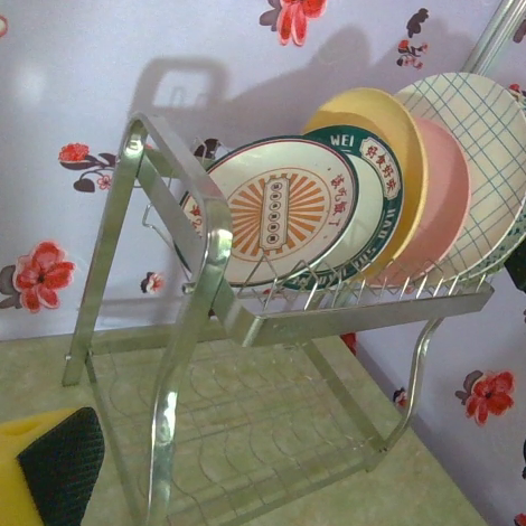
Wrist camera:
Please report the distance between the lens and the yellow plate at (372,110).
0.441 m.
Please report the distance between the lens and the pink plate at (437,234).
0.459 m.
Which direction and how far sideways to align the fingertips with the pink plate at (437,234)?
Right: 0.126 m.
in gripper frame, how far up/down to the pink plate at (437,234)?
Down: 0.121 m.
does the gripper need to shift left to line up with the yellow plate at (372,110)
No.
